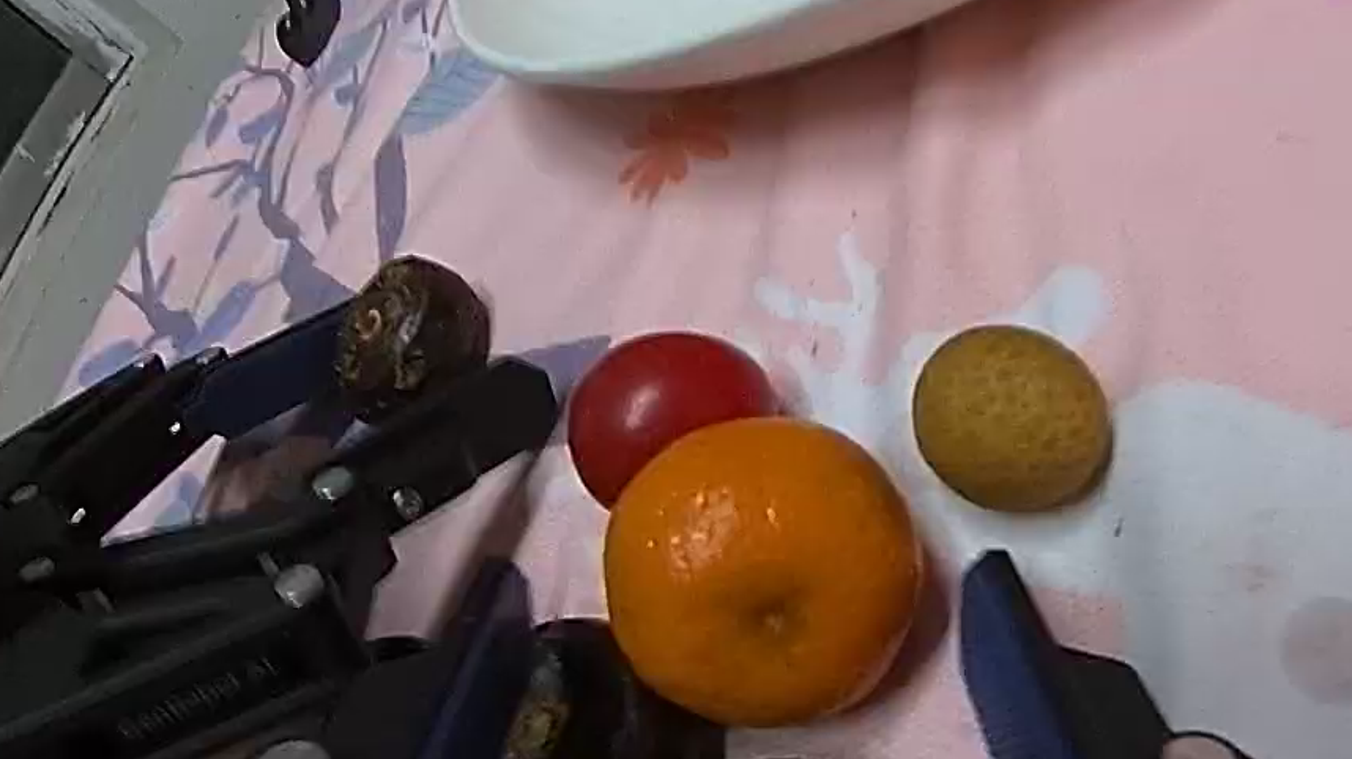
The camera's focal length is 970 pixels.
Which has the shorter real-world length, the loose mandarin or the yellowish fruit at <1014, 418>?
the yellowish fruit

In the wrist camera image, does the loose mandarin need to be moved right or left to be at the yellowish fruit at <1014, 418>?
right

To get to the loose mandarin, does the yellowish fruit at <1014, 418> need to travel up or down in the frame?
down

